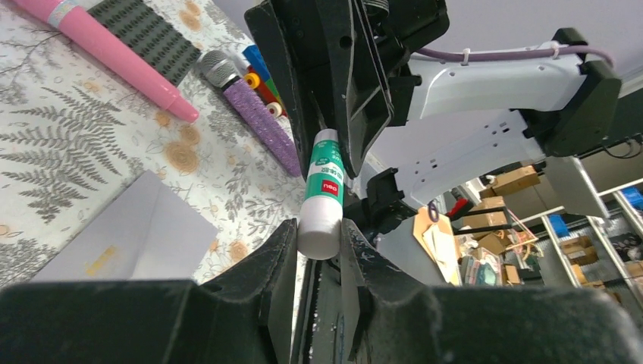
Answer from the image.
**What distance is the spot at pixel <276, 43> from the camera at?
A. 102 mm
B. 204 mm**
B

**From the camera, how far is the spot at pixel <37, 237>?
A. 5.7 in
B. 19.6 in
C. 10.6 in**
C

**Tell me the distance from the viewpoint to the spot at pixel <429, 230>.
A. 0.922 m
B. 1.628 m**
A

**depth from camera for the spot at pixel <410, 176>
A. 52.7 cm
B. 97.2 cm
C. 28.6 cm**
A

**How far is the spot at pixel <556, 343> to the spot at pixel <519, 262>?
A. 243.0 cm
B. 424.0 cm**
B

